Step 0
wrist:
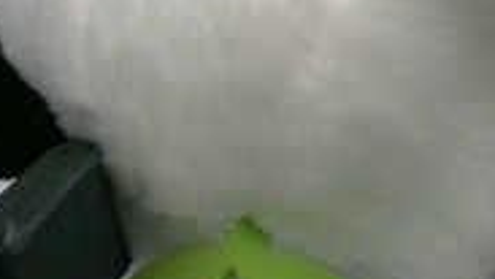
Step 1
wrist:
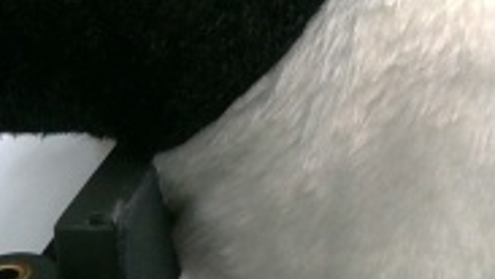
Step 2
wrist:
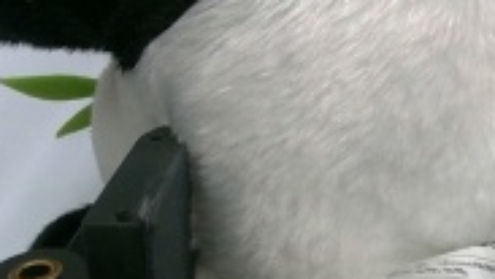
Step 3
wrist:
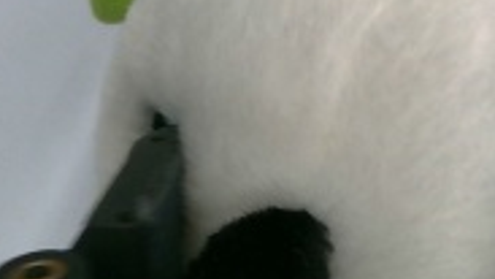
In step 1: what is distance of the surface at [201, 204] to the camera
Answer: around 8 centimetres
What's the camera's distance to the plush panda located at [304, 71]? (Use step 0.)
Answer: around 8 centimetres
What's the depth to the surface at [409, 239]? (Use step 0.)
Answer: around 9 centimetres
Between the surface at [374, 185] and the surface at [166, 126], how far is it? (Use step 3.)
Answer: around 4 centimetres
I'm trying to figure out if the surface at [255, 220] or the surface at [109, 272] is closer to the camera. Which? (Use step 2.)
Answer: the surface at [109, 272]
